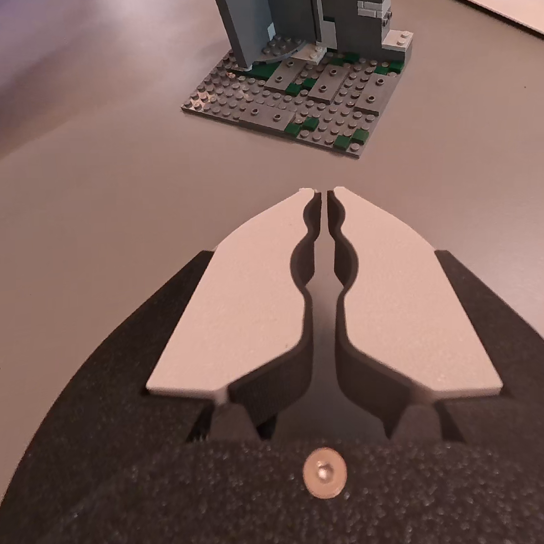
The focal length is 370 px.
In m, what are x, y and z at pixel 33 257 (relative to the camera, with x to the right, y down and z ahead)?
(-0.126, -0.011, 0.220)

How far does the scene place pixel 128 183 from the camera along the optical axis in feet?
0.747

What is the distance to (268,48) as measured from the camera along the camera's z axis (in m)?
0.237

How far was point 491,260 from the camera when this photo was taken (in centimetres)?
15.7

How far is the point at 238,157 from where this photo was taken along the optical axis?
8.55 inches

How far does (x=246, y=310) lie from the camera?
0.271ft

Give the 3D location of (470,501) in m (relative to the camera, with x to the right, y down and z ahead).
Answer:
(0.026, 0.029, 0.049)

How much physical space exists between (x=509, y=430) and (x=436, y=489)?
0.059 ft

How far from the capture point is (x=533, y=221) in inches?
6.25

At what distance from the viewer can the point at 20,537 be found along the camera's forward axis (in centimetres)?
5.8

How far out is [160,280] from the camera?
0.643ft

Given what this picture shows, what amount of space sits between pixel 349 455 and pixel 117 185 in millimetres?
217

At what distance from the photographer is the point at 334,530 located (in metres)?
0.049

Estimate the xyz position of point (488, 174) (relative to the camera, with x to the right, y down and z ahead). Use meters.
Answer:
(0.114, -0.052, 0.174)
